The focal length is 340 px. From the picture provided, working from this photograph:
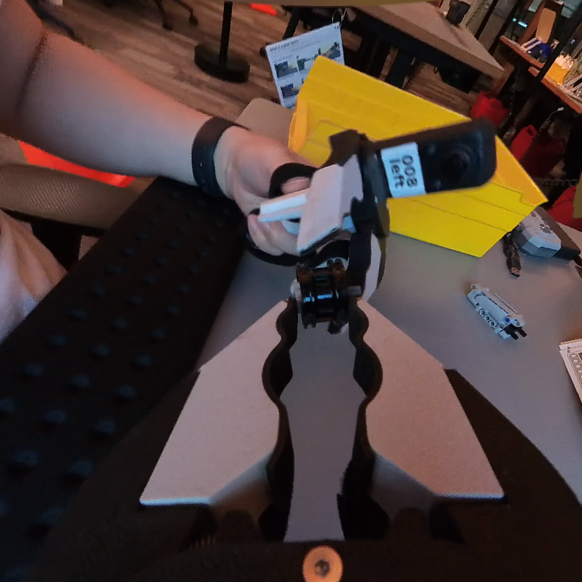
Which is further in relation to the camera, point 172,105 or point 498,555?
point 172,105

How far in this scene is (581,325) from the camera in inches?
16.09

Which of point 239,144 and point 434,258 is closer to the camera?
point 239,144

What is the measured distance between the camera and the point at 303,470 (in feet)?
0.675

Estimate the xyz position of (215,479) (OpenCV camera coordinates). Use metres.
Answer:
(-0.014, 0.037, 0.065)

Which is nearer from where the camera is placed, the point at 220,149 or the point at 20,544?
the point at 20,544

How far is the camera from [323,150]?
14.56 inches

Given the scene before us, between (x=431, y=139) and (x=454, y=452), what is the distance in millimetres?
238

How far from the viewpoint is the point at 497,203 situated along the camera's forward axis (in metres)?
0.387

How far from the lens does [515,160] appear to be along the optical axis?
44.9 cm

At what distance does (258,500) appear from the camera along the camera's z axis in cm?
6.8

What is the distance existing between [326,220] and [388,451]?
0.123 meters

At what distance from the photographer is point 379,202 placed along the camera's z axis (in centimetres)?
26.1

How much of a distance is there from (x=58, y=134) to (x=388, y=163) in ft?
1.002

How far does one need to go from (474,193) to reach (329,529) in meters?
0.369

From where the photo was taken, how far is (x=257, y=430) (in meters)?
0.075

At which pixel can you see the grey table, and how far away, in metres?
[441,321], 0.343 metres

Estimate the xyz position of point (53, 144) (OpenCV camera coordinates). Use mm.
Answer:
(-221, -135, 373)
